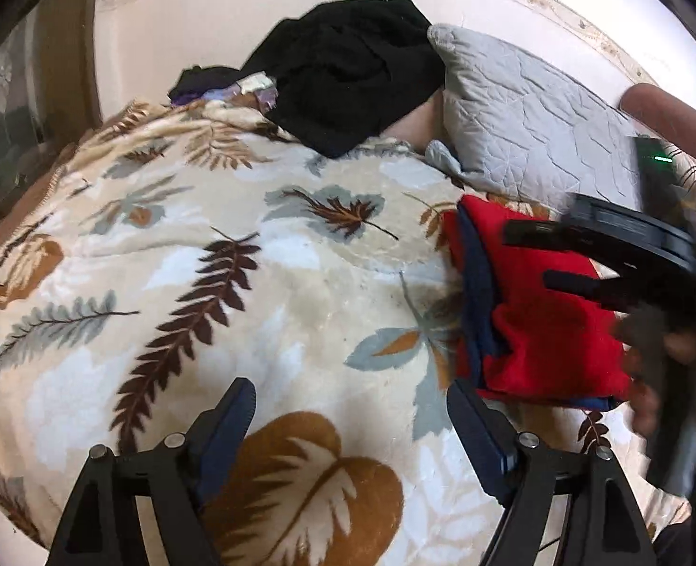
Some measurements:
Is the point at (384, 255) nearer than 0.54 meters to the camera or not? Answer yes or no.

yes

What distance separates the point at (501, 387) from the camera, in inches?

roughly 6.7 inches

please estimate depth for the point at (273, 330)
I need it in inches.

roughly 8.0 inches

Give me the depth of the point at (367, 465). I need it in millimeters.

roughly 148 millimeters

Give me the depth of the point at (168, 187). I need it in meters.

roughly 0.311 meters

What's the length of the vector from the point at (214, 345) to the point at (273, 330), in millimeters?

roughly 45 millimeters

